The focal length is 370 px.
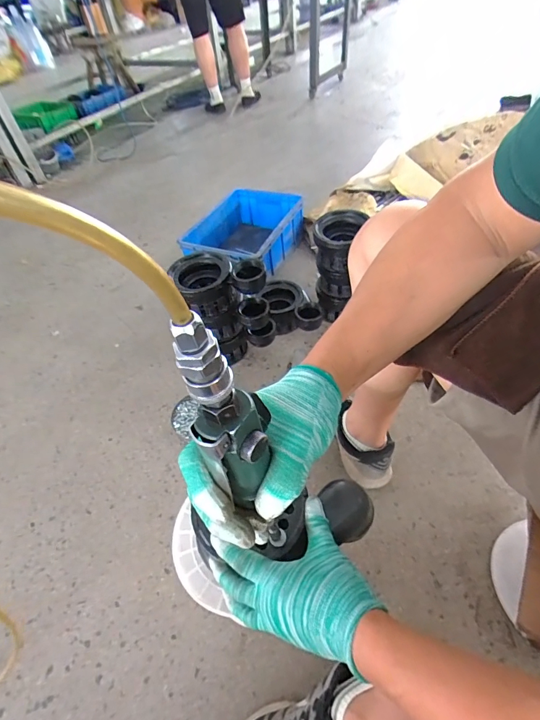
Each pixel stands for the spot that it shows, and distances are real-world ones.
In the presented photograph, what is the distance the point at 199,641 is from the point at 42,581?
316 mm

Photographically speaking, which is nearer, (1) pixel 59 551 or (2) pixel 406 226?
(2) pixel 406 226

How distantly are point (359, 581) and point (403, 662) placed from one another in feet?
0.26

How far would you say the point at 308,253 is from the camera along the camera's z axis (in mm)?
1294

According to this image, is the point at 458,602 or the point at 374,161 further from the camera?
the point at 374,161

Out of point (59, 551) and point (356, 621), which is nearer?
point (356, 621)

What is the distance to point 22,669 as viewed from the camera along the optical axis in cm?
58.9

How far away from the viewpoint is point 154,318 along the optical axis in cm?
111.9

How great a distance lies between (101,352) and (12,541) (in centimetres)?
49.6

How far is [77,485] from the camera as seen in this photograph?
79.0cm

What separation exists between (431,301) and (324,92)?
8.732 ft

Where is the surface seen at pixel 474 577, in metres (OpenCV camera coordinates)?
(0.344, 0.365, 0.619)

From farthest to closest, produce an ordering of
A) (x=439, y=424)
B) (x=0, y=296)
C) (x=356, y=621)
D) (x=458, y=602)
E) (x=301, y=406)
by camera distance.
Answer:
(x=0, y=296)
(x=439, y=424)
(x=458, y=602)
(x=356, y=621)
(x=301, y=406)

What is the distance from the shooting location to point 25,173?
5.642 ft

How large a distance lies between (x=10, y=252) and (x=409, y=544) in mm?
1686

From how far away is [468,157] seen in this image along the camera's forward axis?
3.930 feet

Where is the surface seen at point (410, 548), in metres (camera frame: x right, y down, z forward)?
(0.251, 0.337, 0.658)

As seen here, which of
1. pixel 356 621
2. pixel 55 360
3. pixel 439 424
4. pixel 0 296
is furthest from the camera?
pixel 0 296

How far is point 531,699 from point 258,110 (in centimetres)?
275.6

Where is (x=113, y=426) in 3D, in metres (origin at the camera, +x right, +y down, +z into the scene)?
(-0.369, 0.157, 0.868)

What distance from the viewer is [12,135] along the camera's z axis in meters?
1.66

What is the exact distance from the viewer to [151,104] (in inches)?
90.86

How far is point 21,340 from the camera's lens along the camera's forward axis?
1100mm
